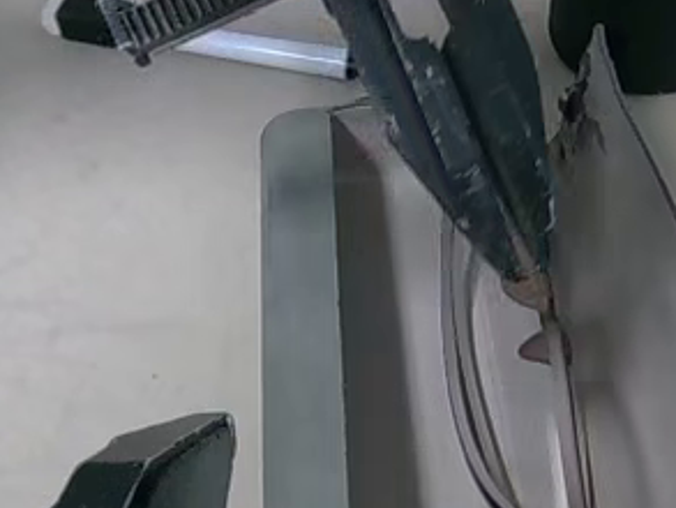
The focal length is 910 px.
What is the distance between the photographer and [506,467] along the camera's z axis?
200mm

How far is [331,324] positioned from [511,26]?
0.070 m

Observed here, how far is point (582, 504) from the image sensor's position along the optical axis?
19.3cm

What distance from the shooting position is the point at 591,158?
22.5 centimetres

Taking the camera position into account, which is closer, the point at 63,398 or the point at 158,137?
the point at 63,398

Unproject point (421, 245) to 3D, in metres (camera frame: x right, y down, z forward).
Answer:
(0.022, -0.002, 0.239)

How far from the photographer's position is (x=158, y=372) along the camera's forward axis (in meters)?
0.225

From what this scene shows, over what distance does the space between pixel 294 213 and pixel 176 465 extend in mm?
137

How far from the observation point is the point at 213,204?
0.260 meters

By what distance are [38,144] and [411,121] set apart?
0.145 metres

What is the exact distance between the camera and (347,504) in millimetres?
168

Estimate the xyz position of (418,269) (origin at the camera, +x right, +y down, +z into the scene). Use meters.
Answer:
(0.021, 0.004, 0.235)

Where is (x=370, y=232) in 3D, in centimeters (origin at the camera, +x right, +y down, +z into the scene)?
(0.9, -0.5, 24.3)

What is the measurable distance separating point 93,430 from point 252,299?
0.171ft

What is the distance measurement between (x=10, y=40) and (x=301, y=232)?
0.154m

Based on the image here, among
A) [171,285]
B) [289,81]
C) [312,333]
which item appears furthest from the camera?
[289,81]

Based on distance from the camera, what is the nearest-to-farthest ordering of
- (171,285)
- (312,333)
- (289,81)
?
(312,333) < (171,285) < (289,81)

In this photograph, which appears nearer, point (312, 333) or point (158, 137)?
point (312, 333)

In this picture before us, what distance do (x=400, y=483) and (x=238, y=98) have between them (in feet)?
0.459

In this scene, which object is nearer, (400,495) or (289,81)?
(400,495)

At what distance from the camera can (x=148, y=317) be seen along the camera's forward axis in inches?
9.29

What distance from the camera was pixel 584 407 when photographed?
0.207 m

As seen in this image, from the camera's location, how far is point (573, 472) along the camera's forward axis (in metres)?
0.198
